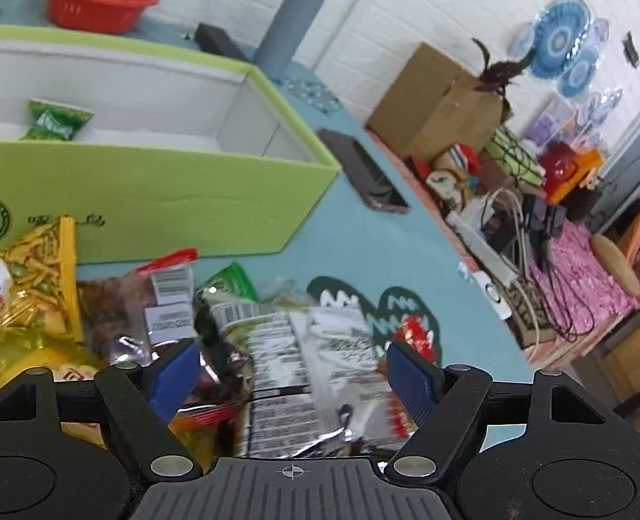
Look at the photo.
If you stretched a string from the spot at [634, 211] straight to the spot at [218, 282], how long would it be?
315.1 cm
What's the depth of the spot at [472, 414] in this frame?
7.8 cm
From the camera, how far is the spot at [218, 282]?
23.5 cm
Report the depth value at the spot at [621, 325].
217.9 cm
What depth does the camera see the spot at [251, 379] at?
17.3 cm
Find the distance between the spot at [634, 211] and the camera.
232.3 cm
